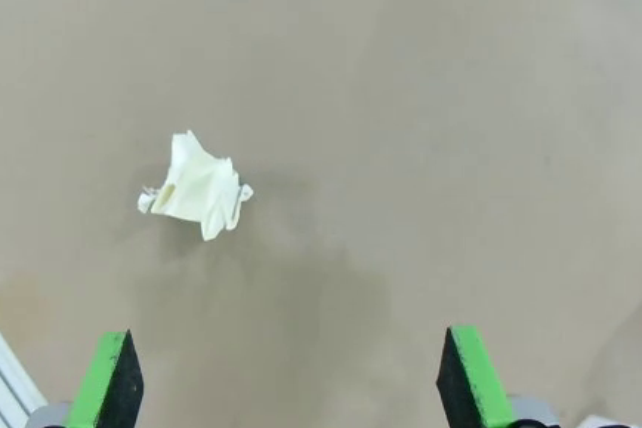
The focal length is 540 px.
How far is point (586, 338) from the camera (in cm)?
35.7
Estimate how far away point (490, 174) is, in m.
0.36
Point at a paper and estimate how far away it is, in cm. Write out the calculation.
Pixel: (201, 191)
Edge pixels: (168, 172), (239, 212)
Apparent size = √((239 − 168)² + (212 − 172)²) = 81 px
Physical size ≈ 5.2 cm
Depth = focal length × physical size / apparent size = 540 × 5.2 / 81 = 34.7 cm
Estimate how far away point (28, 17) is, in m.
0.34
